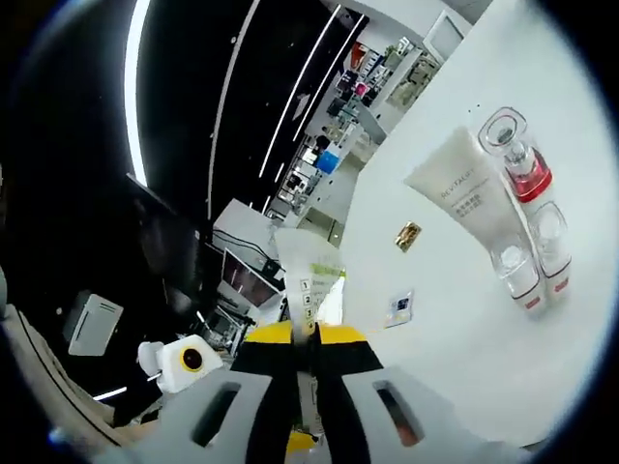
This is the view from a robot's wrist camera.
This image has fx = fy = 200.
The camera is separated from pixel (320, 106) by 4842 millimeters.
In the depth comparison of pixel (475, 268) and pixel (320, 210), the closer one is pixel (475, 268).
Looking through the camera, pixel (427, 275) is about 294 millimeters away.
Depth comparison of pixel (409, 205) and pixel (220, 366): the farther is pixel (409, 205).
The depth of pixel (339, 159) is 2626 millimeters.
